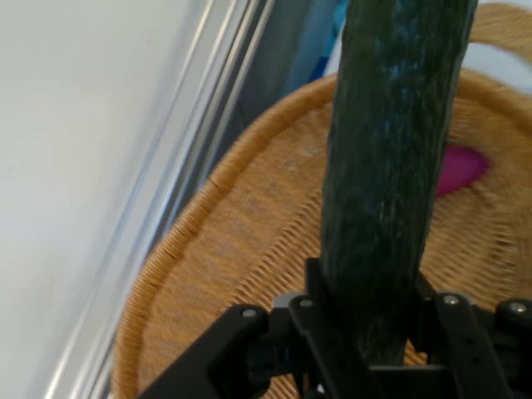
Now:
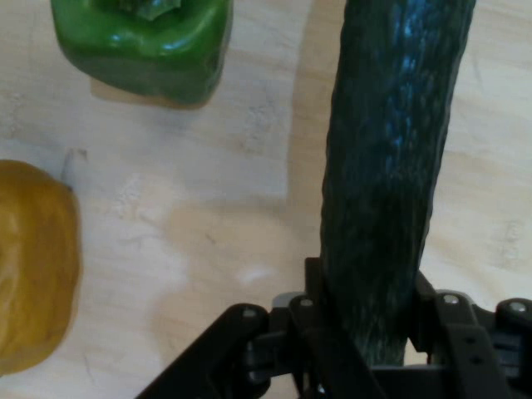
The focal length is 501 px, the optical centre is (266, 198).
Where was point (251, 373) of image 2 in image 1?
moved
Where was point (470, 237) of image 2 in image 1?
out of view
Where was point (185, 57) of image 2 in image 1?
out of view
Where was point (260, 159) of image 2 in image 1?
out of view
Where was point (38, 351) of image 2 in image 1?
out of view
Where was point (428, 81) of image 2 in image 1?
moved
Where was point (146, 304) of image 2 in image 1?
out of view
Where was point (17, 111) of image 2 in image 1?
out of view
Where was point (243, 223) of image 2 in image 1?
out of view
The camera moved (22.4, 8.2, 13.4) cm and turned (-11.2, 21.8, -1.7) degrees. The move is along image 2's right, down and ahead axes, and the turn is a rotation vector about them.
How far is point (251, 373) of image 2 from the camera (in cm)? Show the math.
In image 1: it moved, so can't triangulate
Estimated depth ≈ 13.2 cm
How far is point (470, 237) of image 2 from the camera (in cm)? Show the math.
In image 1: out of view, so can't triangulate
Estimated depth ≈ 24.2 cm
